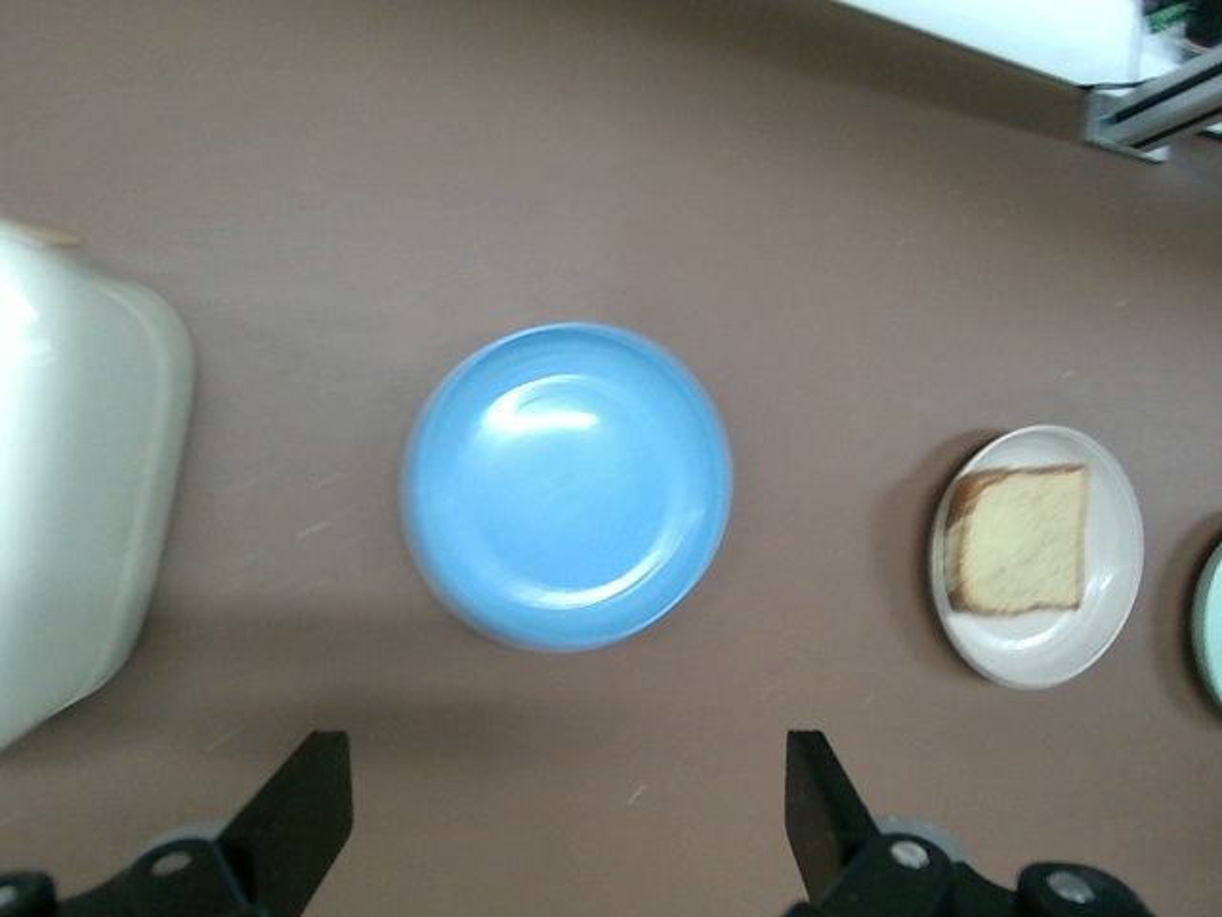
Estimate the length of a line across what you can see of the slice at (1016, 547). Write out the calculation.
Actual span ≈ 10.7 cm
Edge pixels: (1016, 470), (1016, 614)
Span in pixels = 614 − 470 = 144 px
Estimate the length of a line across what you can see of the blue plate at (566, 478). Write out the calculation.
Actual span ≈ 20.2 cm
Edge pixels: (566, 323), (566, 648)
Span in pixels = 648 − 323 = 325 px
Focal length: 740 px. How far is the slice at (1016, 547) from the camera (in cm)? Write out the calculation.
Depth = focal length × actual span / span in pixels = 740 × 10.7 / 144 = 55.0 cm
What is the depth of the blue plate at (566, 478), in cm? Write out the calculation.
Depth = focal length × actual span / span in pixels = 740 × 20.2 / 325 = 46.0 cm
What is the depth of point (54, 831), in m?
0.40
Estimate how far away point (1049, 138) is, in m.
0.58
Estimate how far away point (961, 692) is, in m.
0.57
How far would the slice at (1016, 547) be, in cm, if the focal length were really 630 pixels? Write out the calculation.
Depth = focal length × actual span / span in pixels = 630 × 10.7 / 144 = 46.8 cm
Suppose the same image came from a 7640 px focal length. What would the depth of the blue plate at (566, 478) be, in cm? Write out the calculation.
Depth = focal length × actual span / span in pixels = 7640 × 20.2 / 325 = 474.9 cm
